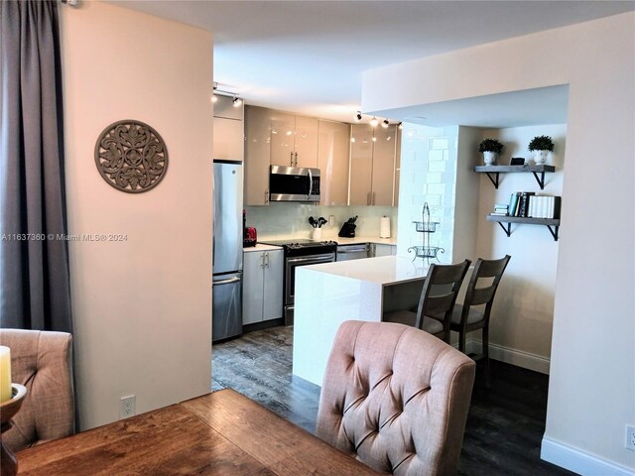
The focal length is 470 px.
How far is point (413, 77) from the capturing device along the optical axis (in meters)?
3.15

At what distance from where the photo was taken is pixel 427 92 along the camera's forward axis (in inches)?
121

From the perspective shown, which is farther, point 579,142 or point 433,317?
point 433,317

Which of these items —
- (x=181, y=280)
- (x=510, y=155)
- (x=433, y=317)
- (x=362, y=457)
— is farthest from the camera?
(x=510, y=155)

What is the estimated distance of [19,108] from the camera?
2.11m

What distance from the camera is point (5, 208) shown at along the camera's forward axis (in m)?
2.09

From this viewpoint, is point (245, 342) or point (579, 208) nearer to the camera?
point (579, 208)

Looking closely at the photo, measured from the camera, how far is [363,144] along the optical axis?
231 inches

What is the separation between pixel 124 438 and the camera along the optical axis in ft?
4.34

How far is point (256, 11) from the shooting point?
237cm

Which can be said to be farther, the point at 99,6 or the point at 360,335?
the point at 99,6

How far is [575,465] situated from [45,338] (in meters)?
2.58

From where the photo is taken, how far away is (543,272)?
3887mm

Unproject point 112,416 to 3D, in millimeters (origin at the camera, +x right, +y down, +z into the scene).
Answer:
(-1101, 957, 2541)

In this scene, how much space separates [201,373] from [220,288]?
1.62 metres

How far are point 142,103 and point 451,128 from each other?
8.41 ft

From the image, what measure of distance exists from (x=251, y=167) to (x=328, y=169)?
114 cm

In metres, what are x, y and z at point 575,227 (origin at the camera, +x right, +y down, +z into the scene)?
(1.33, -0.05, 2.43)

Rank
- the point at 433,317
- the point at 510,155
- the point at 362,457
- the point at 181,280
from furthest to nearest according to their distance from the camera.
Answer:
the point at 510,155, the point at 433,317, the point at 181,280, the point at 362,457

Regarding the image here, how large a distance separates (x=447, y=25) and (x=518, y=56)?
0.47 meters

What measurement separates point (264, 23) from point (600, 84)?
1.74 metres

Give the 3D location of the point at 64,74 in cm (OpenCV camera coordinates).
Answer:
(-121, -78, 226)

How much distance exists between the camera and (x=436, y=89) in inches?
119
